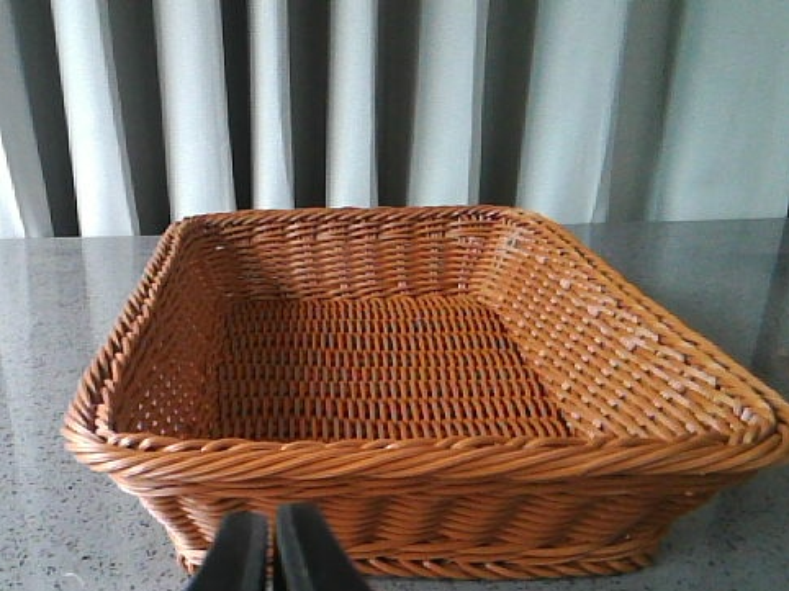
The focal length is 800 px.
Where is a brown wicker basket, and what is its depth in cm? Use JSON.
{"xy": [441, 375], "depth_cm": 43.2}
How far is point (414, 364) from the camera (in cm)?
44.3
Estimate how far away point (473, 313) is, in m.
0.509
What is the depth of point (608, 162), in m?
0.750
